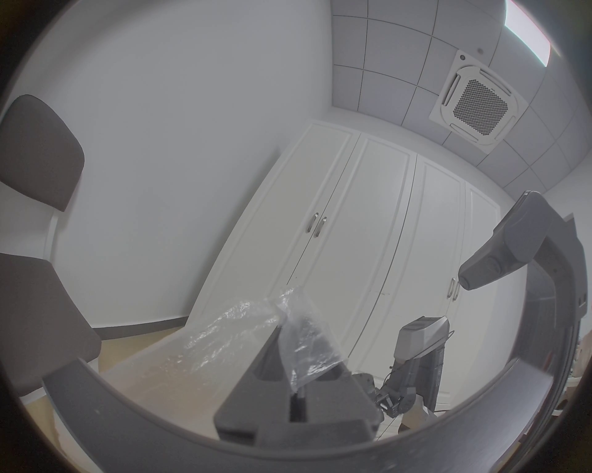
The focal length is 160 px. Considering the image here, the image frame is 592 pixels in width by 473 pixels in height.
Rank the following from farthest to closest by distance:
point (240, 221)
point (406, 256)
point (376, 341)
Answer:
1. point (240, 221)
2. point (406, 256)
3. point (376, 341)

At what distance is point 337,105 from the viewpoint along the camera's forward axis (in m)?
1.71

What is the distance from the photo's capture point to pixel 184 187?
648 mm

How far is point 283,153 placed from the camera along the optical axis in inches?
36.04

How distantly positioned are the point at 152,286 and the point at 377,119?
105.86 inches

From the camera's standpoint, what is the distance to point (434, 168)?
2.479ft

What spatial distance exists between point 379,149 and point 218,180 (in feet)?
3.21

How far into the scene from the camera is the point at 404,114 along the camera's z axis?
1352 mm

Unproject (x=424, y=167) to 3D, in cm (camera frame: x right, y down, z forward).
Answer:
(79.3, -42.5, 76.7)

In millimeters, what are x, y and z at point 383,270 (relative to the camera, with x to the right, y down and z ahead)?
(397, 154, 664)

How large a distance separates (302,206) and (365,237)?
344mm

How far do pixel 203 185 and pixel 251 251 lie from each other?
0.43 m

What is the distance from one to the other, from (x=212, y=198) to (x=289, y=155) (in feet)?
1.72

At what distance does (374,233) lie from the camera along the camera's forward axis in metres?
0.71

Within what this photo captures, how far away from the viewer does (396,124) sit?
5.032 feet

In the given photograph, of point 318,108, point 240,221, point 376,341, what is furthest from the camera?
point 318,108

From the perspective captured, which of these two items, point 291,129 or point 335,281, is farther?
point 291,129

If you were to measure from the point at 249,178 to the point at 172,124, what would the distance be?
2.136ft

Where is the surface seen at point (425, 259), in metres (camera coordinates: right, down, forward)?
(0.631, 0.109, 0.642)

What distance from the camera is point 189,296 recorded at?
959 millimetres

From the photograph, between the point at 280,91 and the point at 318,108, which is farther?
the point at 318,108

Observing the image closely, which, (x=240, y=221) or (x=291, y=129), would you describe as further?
(x=291, y=129)

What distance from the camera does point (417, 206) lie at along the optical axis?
715mm
